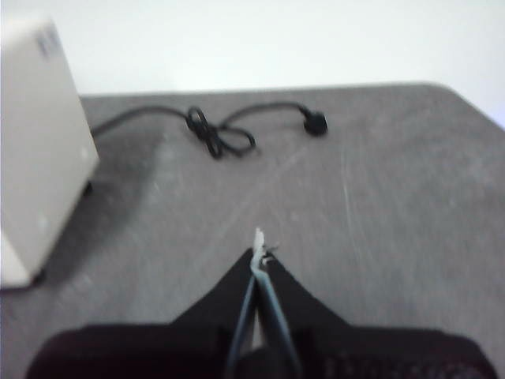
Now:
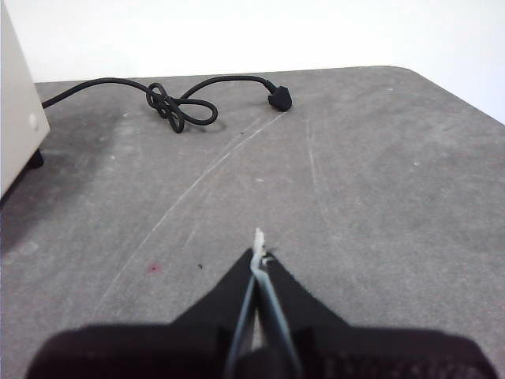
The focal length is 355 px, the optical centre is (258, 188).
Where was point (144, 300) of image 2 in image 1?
hidden
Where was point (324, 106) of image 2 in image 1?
[359, 131]
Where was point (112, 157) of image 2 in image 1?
[155, 185]
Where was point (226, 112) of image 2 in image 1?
[263, 136]
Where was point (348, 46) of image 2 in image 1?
[385, 64]
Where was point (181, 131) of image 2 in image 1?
[219, 157]
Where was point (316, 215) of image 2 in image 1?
[351, 259]
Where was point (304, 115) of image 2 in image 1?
[339, 142]
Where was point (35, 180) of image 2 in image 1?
[87, 208]
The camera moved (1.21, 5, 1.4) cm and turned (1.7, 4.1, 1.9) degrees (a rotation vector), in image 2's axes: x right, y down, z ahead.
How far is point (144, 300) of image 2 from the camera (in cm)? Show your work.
In image 1: hidden, so can't triangulate
Estimated depth ≈ 24.6 cm
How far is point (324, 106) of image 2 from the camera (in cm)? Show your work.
In image 1: (359, 131)
Lens distortion: small
Corrected for the turn = (359, 131) rotated by (-1.7, -4.1, -1.9) degrees = (330, 140)
Shift in y = 140 − 106 = 34 px
Pixels from centre = 140 − 188 = -48 px
Depth = (focal length × move down − pixels from centre × move ahead) / shift = (355 × 5 − (-48) × 1.4) / 34 = (1775 − (-67.2)) / 34 = 1842.2 / 34 = 54.2 cm
